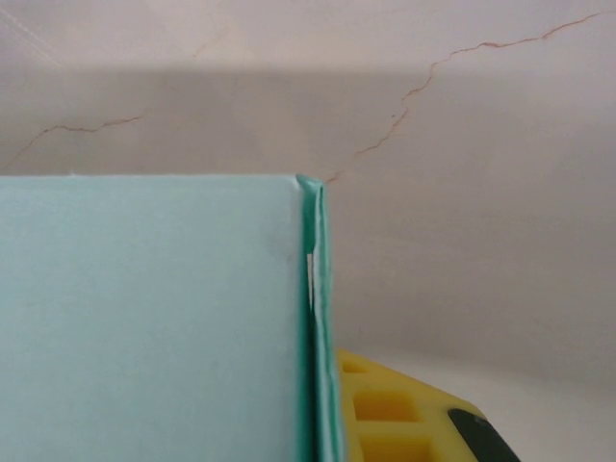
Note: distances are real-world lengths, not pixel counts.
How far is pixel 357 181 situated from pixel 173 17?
0.161 m

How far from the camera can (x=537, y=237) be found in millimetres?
151

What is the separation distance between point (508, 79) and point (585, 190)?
0.059m

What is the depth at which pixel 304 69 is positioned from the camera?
198 mm

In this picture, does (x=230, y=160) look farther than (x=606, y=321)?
Yes

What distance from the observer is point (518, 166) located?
160mm

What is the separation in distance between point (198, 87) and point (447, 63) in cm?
13.2

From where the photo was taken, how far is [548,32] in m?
0.171

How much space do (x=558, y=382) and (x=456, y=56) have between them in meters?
0.147

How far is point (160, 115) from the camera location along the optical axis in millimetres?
215

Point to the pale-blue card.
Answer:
(145, 318)

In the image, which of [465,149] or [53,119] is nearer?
[465,149]

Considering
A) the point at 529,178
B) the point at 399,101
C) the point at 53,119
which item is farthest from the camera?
the point at 53,119

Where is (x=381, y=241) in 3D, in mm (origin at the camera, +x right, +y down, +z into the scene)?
(33, 4, 167)

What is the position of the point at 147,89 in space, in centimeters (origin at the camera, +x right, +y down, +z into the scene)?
(-9.4, -8.4, 22.3)

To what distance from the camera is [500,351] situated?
0.475ft

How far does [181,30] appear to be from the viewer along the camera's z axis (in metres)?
0.227

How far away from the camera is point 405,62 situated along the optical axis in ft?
0.607
